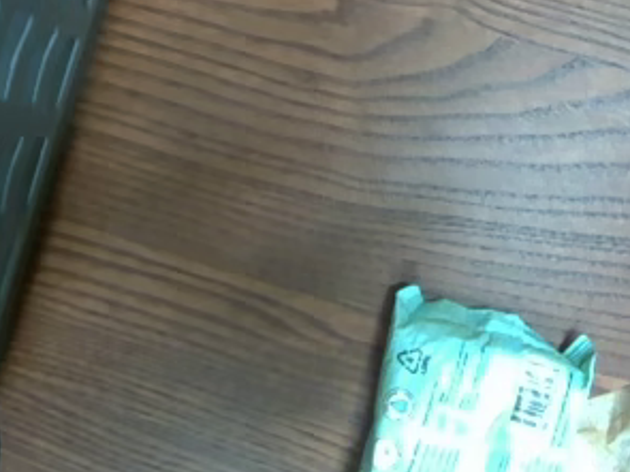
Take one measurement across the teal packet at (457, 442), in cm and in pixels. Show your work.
Real span ≈ 7.1 cm
Opposite edges: (374, 423), (563, 468)
Span in the image = sqrt((563 - 374)^2 + (468 - 423)^2) = 194 px
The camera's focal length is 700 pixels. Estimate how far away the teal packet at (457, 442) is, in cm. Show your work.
Depth = focal length * real span / span in the image = 700 * 7.1 / 194 = 25.6 cm
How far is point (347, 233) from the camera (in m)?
0.283
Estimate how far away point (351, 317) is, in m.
0.283
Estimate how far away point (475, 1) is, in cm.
27.7
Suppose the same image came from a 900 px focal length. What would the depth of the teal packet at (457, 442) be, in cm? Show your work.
Depth = focal length * real span / span in the image = 900 * 7.1 / 194 = 32.9 cm
